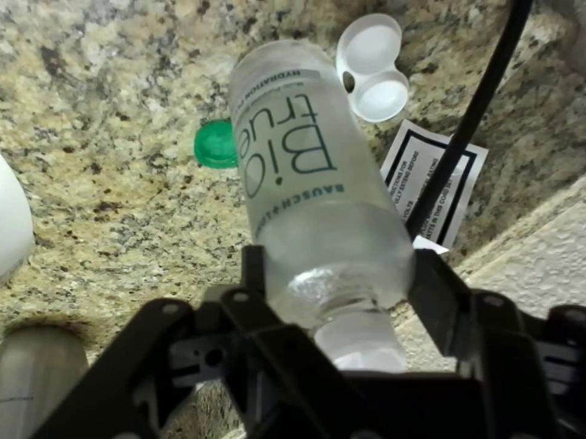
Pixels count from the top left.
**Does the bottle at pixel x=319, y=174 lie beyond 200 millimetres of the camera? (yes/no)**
no

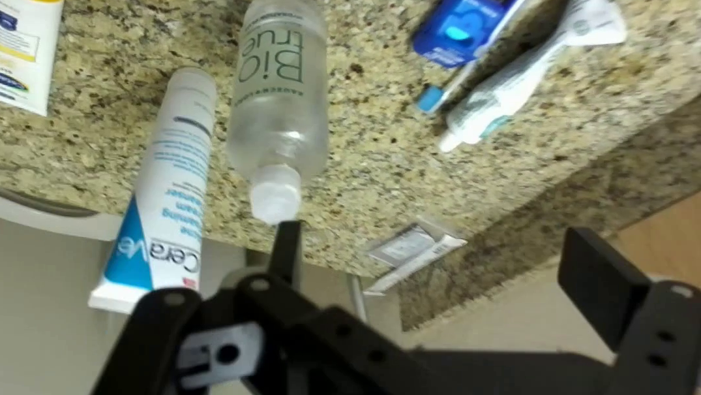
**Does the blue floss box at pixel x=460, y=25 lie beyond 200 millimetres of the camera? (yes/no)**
yes

